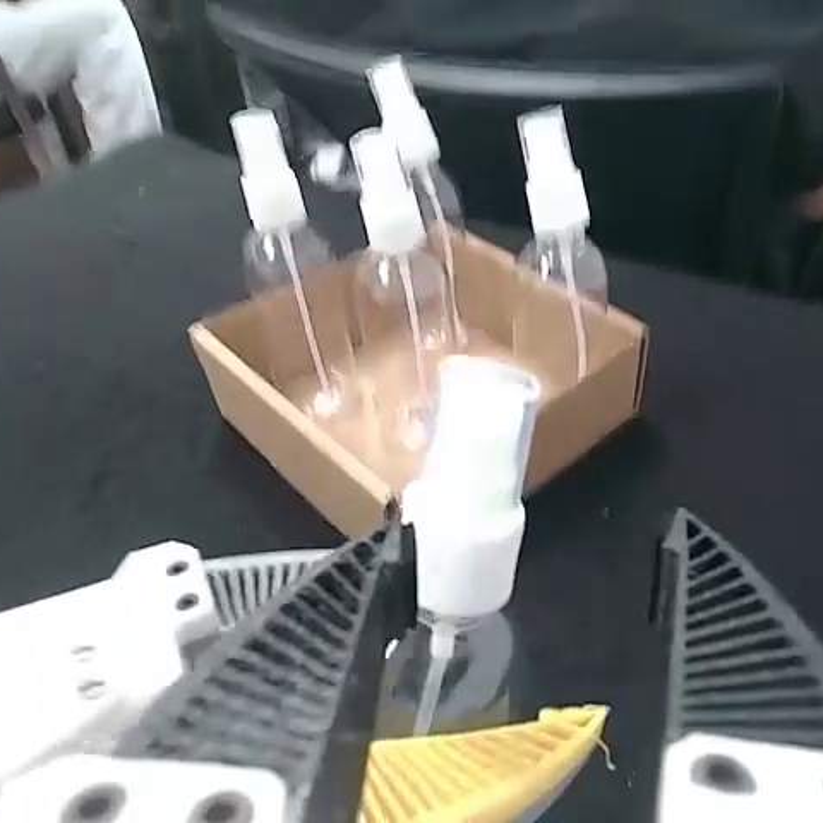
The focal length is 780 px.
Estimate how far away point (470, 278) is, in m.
0.393
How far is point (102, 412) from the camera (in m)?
0.380
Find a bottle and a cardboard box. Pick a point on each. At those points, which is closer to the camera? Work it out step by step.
Bottle: pixel (311, 350), depth ≈ 35.4 cm
Cardboard box: pixel (342, 472), depth ≈ 28.4 cm
Depths: 28.4 < 35.4
Answer: cardboard box
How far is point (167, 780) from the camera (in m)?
0.074
